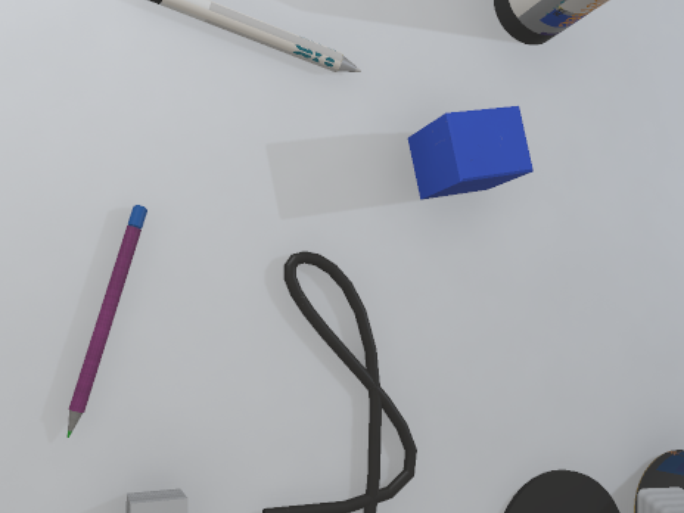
In this image, the depth of the marker at 252,30 is roughly thirty-seven centimetres.
The distance from the camera to the block at 469,152 is thirty-six centimetres.
Seen from the camera, of pixel 435,335 and the pen at 106,316 the further one is pixel 435,335.
The marker at 252,30 and pixel 416,124 sit about eleven centimetres from each other.
Of pixel 568,512 and pixel 112,136, the camera is closer to pixel 112,136.
Relative to the camera, pixel 609,363 sits at a depth of forty-four centimetres.
A string stretched from the pen at 106,316 to the block at 469,152 would measure twenty centimetres.
From the lens, pixel 546,466 is about forty-one centimetres away.
